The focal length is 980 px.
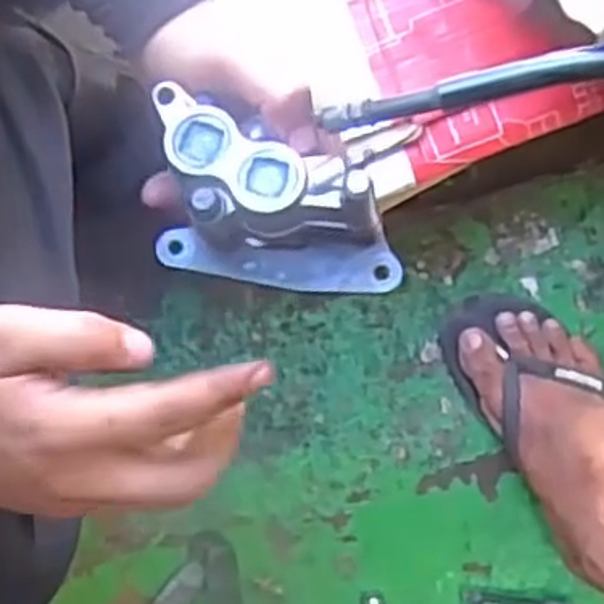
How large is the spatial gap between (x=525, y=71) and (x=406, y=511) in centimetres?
52.8

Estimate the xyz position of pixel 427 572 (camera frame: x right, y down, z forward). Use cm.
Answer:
(11.0, 23.6, 86.5)

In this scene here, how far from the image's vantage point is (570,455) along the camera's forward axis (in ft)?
2.576

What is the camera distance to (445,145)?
2.368ft

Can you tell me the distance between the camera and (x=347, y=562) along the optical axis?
857mm

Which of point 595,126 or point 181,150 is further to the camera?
point 595,126

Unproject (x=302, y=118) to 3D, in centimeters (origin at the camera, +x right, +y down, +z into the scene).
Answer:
(0.0, -7.9, 42.3)

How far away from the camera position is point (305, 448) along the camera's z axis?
0.851 m

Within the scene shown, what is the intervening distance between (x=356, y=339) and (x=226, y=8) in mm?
312

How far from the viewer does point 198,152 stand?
1.399ft

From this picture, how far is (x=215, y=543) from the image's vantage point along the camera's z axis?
851 millimetres

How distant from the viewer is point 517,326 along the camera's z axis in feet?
2.756

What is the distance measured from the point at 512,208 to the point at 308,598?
39.0 centimetres

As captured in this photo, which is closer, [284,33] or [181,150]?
[181,150]

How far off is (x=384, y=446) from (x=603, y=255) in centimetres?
25.9

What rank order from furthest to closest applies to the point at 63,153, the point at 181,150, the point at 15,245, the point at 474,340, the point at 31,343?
the point at 474,340 > the point at 63,153 > the point at 15,245 > the point at 181,150 > the point at 31,343

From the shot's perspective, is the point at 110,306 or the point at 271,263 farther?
the point at 110,306

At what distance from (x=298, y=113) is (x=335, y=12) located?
322 millimetres

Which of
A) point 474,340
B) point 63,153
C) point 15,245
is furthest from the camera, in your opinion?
point 474,340

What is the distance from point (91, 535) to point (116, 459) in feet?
1.624

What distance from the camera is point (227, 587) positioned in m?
0.852

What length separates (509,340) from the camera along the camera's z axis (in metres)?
0.833

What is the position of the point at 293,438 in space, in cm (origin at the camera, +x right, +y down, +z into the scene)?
(-0.7, 11.9, 85.2)
